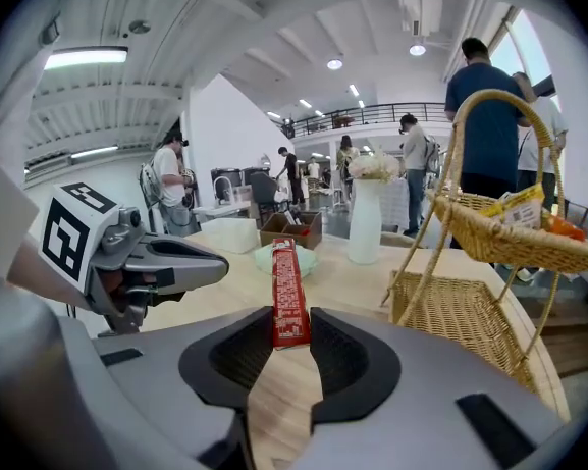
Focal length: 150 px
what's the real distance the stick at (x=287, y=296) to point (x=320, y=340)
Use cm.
4.2 cm

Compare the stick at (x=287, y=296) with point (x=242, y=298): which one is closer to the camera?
the stick at (x=287, y=296)

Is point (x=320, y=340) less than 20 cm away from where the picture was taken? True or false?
true

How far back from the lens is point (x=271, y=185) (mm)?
1818 mm

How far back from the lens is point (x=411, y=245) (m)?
0.649 m

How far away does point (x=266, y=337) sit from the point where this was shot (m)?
0.096 m

